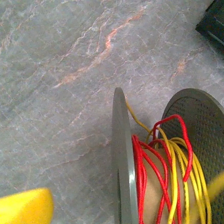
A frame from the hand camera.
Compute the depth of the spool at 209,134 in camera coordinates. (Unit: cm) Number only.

14.8

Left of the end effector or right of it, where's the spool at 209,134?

right

